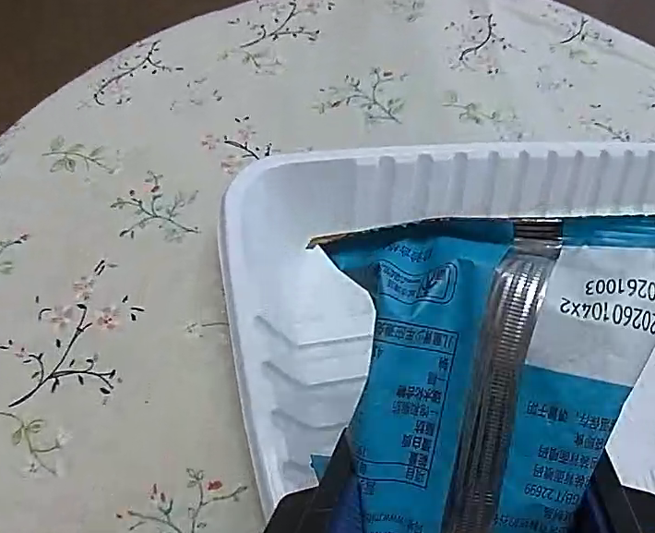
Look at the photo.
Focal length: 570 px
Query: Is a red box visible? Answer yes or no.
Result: no
